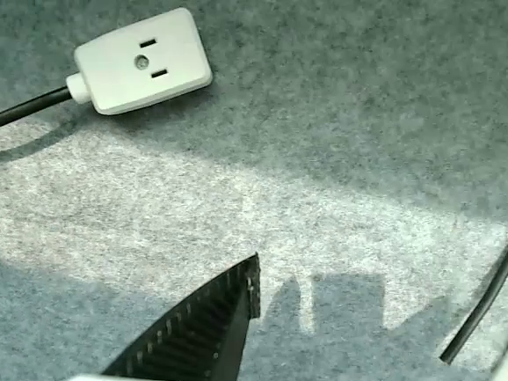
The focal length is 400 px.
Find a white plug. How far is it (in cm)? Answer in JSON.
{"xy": [147, 62], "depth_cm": 15.7}
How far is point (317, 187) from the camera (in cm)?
19.1
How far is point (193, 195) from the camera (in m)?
0.193
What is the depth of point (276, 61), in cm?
17.6
